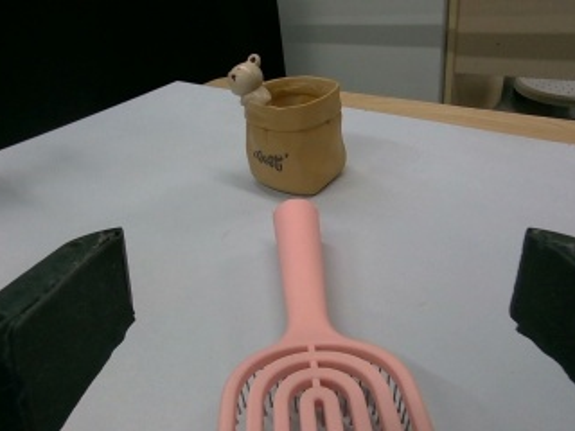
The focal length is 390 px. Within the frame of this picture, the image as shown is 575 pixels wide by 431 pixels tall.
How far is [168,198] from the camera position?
355 mm

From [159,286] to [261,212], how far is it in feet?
0.32

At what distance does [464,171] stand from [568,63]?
3.880ft

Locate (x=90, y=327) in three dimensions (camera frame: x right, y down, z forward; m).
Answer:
(-0.038, 0.021, 0.074)

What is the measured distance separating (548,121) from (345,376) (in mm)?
396

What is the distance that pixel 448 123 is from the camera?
0.39 m

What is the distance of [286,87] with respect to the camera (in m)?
0.34

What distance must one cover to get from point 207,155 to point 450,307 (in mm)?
295

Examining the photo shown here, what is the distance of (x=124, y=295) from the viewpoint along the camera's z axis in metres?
0.09

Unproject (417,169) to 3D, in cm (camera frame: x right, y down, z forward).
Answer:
(10.9, -3.8, 32.7)

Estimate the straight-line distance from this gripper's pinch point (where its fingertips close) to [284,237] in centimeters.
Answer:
11.9

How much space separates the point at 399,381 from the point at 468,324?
0.07 metres

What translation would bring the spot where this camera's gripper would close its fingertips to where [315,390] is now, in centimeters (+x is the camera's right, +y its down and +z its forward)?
(0.2, 5.5, 2.5)

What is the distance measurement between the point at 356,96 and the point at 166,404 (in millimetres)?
458

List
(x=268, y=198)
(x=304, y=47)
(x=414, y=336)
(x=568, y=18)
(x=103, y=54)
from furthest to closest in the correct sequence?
(x=304, y=47) > (x=568, y=18) > (x=103, y=54) > (x=268, y=198) > (x=414, y=336)

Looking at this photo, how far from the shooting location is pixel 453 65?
1368 mm

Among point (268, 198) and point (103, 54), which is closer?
point (268, 198)

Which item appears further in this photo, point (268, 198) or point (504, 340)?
point (268, 198)

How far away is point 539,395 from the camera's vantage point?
0.16m

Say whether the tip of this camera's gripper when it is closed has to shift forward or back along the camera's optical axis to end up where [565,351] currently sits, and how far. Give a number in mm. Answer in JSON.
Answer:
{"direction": "back", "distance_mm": 39}

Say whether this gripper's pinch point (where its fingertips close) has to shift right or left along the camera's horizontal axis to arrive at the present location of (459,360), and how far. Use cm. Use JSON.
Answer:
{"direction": "right", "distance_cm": 7.2}

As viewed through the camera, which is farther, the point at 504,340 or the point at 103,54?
the point at 103,54

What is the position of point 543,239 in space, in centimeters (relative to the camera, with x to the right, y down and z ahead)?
(5.1, 0.5, 7.7)

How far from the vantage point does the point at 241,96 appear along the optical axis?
0.976 feet

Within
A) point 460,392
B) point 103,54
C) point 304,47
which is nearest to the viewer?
point 460,392

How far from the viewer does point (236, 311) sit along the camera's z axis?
0.23m

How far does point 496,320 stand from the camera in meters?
0.20
